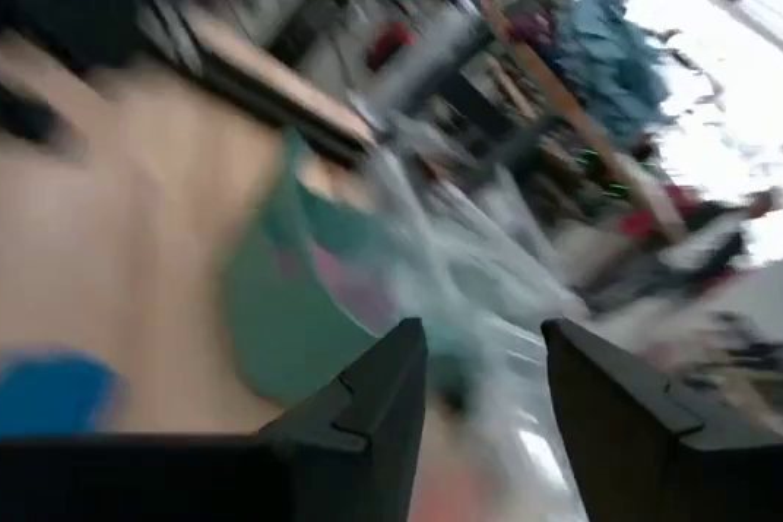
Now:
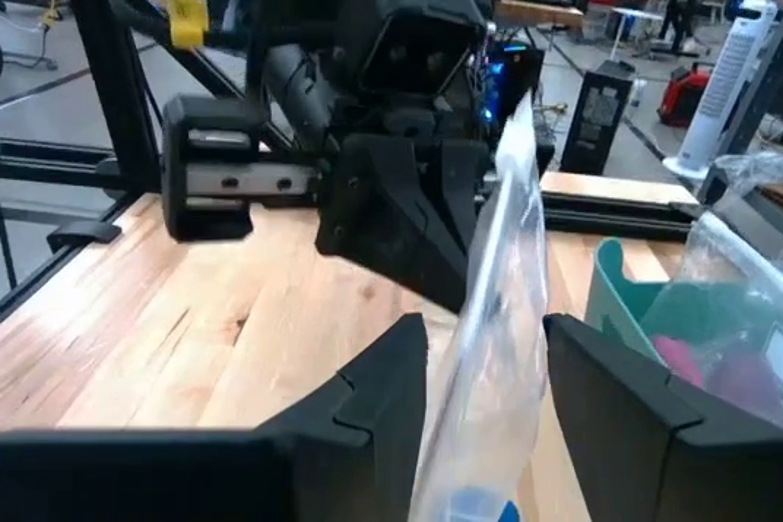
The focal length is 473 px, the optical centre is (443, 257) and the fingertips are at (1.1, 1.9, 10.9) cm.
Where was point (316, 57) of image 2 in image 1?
out of view
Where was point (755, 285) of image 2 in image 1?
[405, 224]
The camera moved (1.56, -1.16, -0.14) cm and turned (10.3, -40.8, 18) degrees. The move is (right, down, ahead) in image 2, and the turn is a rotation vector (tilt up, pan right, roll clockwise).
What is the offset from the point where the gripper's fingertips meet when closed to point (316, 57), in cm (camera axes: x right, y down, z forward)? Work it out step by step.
Match in image 1: out of view, so can't triangulate
Depth ≈ 22.3 cm
Right of the camera = (x - centre x) * depth / focal length = (316 - 443) * 22.3 / 473 = -6.0 cm
Down from the camera = (y - centre y) * depth / focal length = (57 - 257) * 22.3 / 473 = -9.4 cm
Offset = (right, down, depth) - fingertips = (-6.0, -9.4, 22.3) - (1.1, 1.9, 10.9) = (-7.1, -11.3, 11.4) cm
Would the fingertips close on that exact spot? no
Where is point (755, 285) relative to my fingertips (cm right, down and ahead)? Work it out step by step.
Match in image 1: (405, 224)
Lens distortion: small, but the shift is too small to rely on once the turn is undone
Depth ≈ 27.9 cm
Right of the camera ≈ 18.7 cm
Down from the camera ≈ 1.7 cm
Offset = (right, down, depth) - fingertips = (18.7, 1.7, 27.9) - (1.1, 1.9, 10.9) = (17.6, -0.2, 17.0) cm
Would the fingertips close on that exact spot? no
